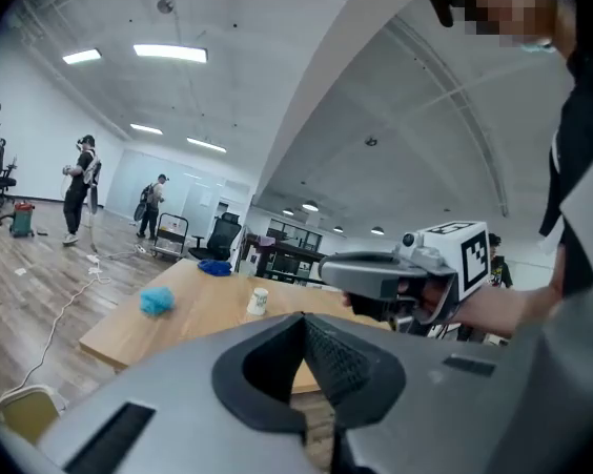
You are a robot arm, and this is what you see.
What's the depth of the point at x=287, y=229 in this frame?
674 centimeters
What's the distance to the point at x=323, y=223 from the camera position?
668 centimeters
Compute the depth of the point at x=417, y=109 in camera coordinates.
166 centimeters
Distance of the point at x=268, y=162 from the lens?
245 centimeters
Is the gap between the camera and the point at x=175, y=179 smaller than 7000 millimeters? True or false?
true
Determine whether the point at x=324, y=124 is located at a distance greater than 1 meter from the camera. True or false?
true
